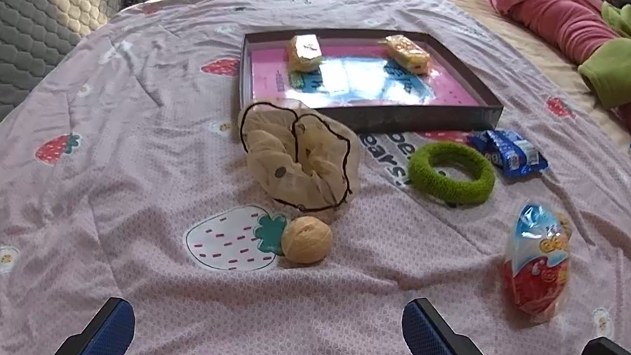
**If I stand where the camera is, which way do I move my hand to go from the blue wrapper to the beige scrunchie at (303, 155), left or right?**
left

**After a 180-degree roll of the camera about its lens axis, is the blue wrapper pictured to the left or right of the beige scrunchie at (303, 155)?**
left

